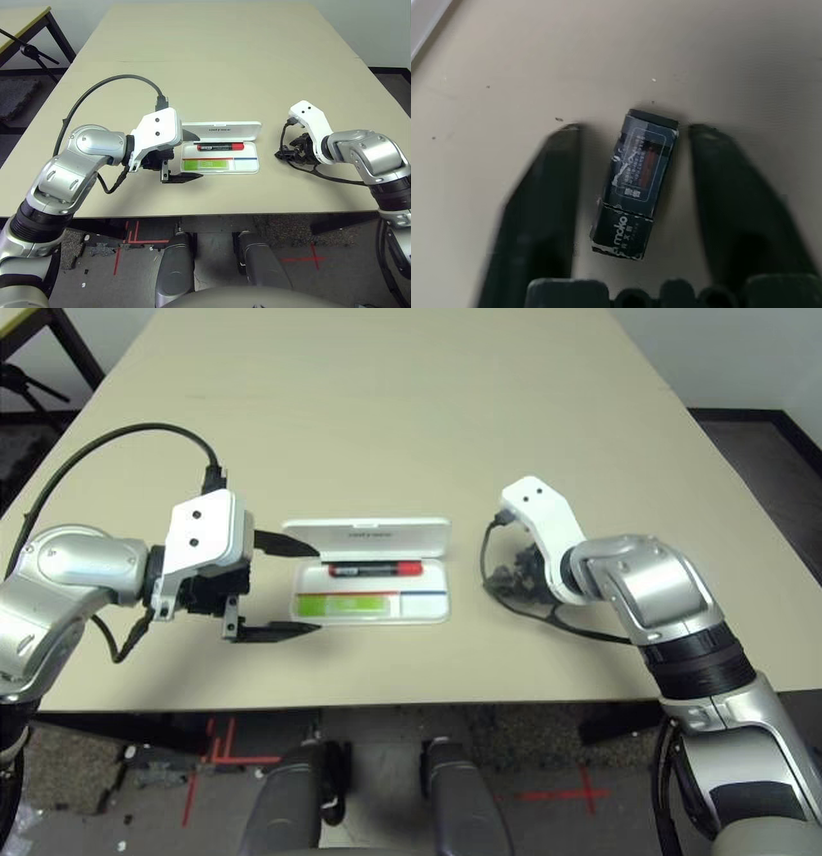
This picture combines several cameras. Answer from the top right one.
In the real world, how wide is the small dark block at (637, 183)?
0.015 m

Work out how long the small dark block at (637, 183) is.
0.042 m

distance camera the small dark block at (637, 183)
0.110 m

